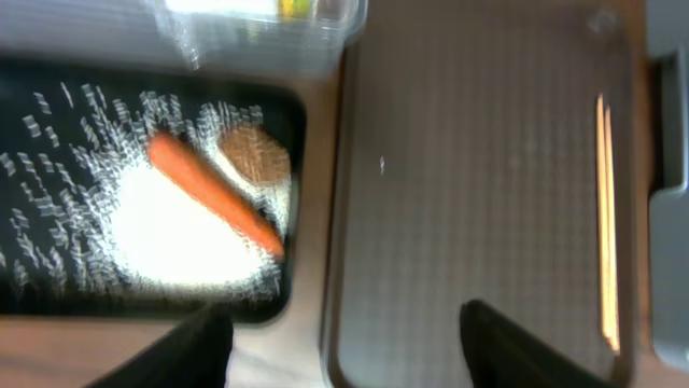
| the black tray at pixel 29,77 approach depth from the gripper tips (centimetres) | 22.7 |
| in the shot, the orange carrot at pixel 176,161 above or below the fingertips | above |
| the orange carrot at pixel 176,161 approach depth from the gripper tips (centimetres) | 18.1 |
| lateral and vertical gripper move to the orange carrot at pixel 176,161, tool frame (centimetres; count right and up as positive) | [-13.1, -2.3] |
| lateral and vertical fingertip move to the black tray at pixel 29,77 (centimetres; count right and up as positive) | [-26.1, +3.3] |
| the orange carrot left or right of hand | left |
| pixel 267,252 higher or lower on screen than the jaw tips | higher |
